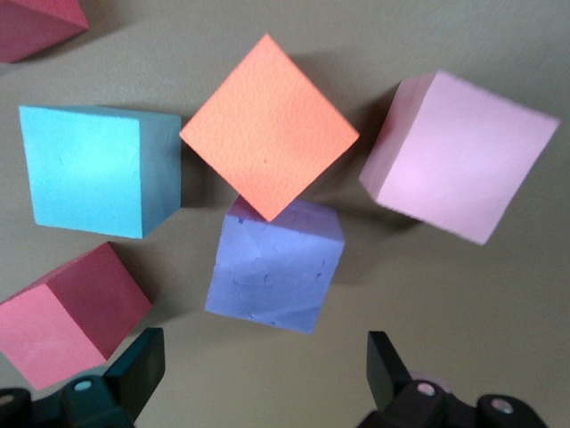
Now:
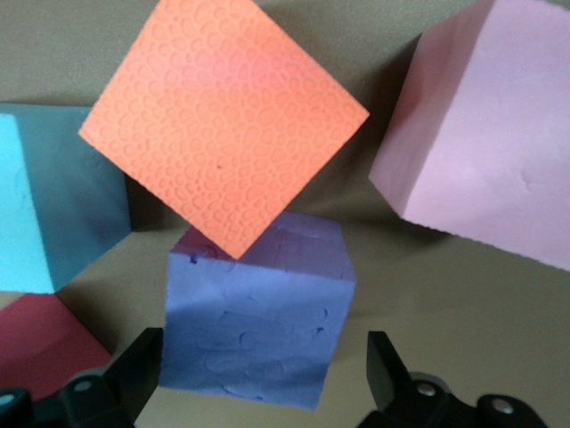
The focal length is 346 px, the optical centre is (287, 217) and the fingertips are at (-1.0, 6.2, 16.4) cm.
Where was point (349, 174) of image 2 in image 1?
[345, 175]
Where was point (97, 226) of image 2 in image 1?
[165, 199]
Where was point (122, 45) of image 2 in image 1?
[191, 72]
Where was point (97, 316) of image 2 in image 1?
[144, 271]
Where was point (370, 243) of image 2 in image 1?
[357, 227]
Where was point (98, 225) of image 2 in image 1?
[165, 198]
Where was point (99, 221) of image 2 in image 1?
[166, 196]
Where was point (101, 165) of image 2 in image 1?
[171, 156]
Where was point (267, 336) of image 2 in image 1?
[283, 277]
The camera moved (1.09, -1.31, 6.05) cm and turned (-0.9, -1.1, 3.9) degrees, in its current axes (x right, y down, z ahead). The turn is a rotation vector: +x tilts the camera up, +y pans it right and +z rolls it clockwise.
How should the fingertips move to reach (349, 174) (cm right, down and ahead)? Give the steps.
Same point in image 1: (345, 175)
Lens distortion: small
Corrected for the turn = (345, 175) rotated by (0.9, 1.1, -3.9) degrees = (349, 165)
Disparity in y = 165 - 174 = -9 px, too small to triangulate
Depth: about 15.8 cm
Right of the camera = (x - centre x) * depth / focal length = (349 - 287) * 15.8 / 346 = 2.8 cm
Down from the camera = (y - centre y) * depth / focal length = (174 - 217) * 15.8 / 346 = -2.0 cm
From the fingertips = (right, down, depth) - fingertips = (2.8, -2.0, 15.8) - (-1.0, 6.2, 16.4) = (3.8, -8.2, -0.6) cm
Between the fingers? no
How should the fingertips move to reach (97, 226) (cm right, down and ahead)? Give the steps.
Same point in image 1: (165, 199)
Lens distortion: small
Corrected for the turn = (165, 199) rotated by (0.9, 1.1, -3.9) degrees = (171, 202)
Disparity in x = 171 - 97 = 74 px
Pixels from centre = 171 - 287 = -116 px
Depth = (focal length * move right - pixels from centre * move ahead) / disparity = (346 * 1.09 - (-116) * 6.05) / 74 = (377.14 - (-701.8)) / 74 = 1078.94 / 74 = 14.6 cm
Right of the camera = (x - centre x) * depth / focal length = (97 - 287) * 14.6 / 346 = -8.0 cm
Down from the camera = (y - centre y) * depth / focal length = (226 - 217) * 14.6 / 346 = 0.4 cm
From the fingertips = (right, down, depth) - fingertips = (-8.0, 0.4, 14.6) - (-1.0, 6.2, 16.4) = (-7.0, -5.8, -1.8) cm
Between the fingers? no
